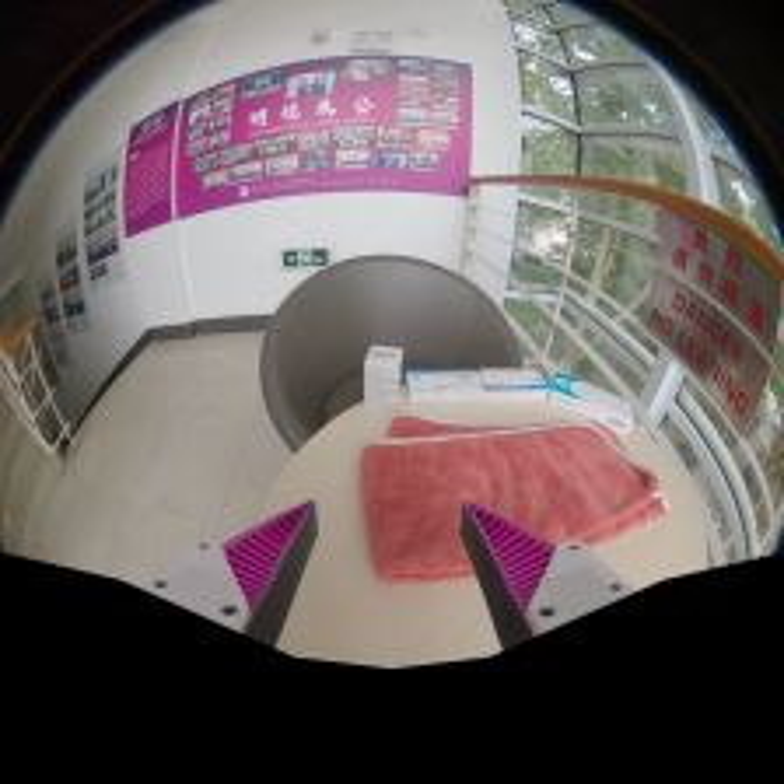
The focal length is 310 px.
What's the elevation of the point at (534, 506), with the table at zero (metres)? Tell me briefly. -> Its height is 0.017 metres.
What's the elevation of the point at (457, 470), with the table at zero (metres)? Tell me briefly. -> Its height is 0.018 metres.
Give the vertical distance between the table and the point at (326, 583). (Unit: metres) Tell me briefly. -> It's 0.000 metres up.
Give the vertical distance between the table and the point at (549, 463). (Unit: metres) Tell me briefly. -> Its height is 0.018 metres.
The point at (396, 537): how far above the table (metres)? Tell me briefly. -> It's 0.017 metres up.
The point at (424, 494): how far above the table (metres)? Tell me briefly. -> It's 0.019 metres up.
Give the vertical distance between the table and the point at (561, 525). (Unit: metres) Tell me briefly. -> It's 0.018 metres up.
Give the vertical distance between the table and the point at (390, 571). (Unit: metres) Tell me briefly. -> Its height is 0.016 metres.
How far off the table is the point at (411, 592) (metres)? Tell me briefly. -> Its height is 0.000 metres.
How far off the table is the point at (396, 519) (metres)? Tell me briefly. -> It's 0.017 metres up.
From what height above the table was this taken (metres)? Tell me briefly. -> The camera is at 0.265 metres.
